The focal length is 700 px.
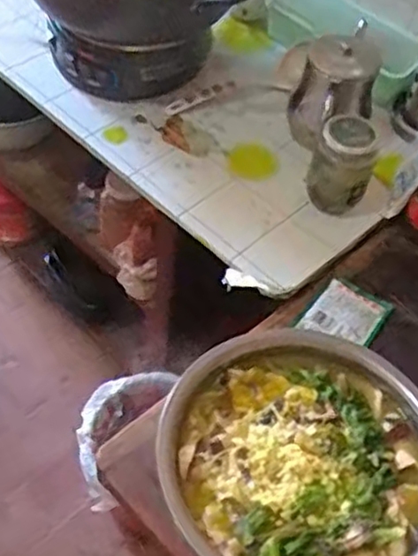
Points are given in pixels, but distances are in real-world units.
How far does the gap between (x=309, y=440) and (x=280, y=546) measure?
106 mm

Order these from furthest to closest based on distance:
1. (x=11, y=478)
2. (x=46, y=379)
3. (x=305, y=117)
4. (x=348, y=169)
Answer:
1. (x=46, y=379)
2. (x=11, y=478)
3. (x=305, y=117)
4. (x=348, y=169)

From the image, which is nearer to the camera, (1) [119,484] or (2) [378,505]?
(2) [378,505]

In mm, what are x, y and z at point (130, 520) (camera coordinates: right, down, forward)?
(-154, 475, 1348)

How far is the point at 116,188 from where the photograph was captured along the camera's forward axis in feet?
4.076

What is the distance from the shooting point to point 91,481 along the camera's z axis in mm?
1184

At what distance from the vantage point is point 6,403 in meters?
1.518

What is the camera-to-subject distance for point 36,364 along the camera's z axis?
158.1 centimetres

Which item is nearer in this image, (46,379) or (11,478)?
(11,478)

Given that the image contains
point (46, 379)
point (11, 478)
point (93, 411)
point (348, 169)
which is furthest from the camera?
point (46, 379)

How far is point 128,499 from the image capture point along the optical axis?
731mm

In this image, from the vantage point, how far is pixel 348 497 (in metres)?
0.649

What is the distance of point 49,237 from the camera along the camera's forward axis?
1698 millimetres

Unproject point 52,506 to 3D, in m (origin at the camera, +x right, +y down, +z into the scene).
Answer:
(-0.312, 0.456, 1.372)

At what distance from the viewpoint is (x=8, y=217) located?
1.687 metres

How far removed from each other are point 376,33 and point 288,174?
0.254 metres

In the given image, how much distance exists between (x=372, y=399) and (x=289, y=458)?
0.119 m

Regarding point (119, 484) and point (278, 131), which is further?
point (278, 131)

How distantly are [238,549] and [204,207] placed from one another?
0.497 m

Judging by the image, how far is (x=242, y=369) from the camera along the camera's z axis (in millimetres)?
730

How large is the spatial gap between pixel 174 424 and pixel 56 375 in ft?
3.050

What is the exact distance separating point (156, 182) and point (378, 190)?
31.9 cm

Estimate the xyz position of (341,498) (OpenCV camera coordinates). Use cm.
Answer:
(12.3, 20.5, 64.6)
